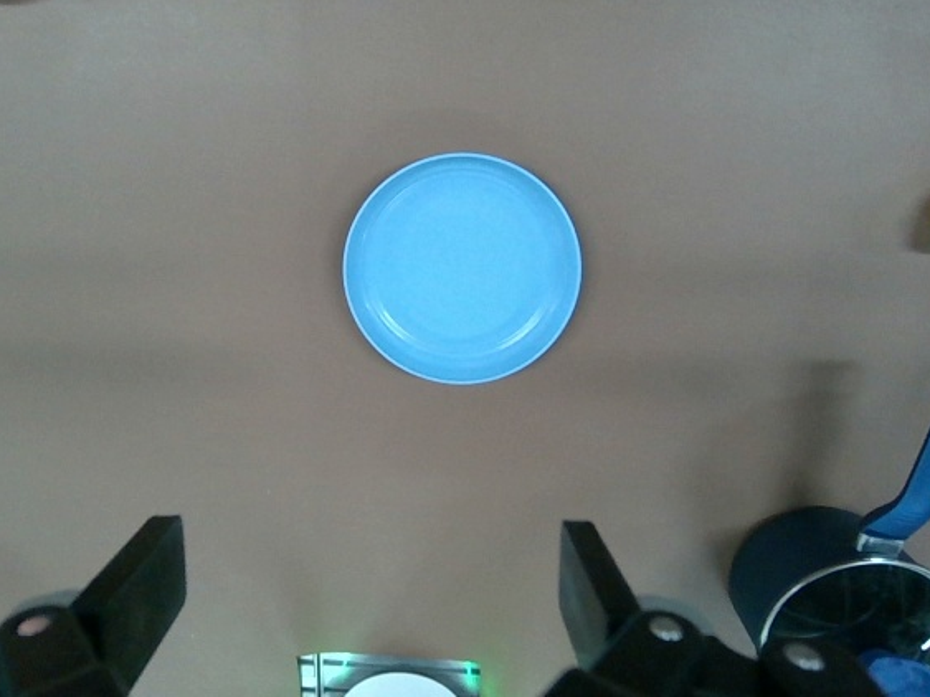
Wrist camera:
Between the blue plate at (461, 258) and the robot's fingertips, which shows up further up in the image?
the blue plate at (461, 258)
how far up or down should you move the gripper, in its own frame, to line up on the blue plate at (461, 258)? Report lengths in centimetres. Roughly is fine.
up: 5
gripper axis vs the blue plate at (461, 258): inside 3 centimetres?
nope
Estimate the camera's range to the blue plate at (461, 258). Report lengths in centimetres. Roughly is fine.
55
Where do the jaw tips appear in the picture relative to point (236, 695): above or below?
above
